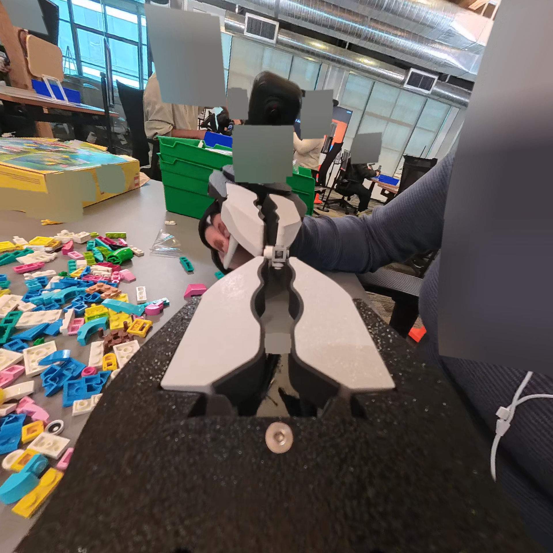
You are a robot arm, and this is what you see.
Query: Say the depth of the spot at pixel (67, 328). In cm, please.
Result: 18.1
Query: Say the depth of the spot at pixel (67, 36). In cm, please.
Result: 396.4
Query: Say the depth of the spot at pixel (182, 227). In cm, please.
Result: 41.7
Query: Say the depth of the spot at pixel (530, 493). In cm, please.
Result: 17.9
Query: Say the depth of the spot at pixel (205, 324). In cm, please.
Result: 8.3
